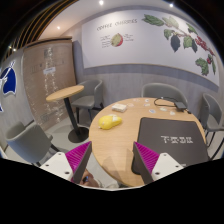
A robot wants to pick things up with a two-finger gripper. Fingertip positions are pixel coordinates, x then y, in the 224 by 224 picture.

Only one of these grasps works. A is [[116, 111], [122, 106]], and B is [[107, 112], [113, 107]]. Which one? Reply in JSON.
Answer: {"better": "A", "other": "slips"}

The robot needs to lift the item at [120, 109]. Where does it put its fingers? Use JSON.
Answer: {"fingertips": [[111, 108], [125, 111]]}

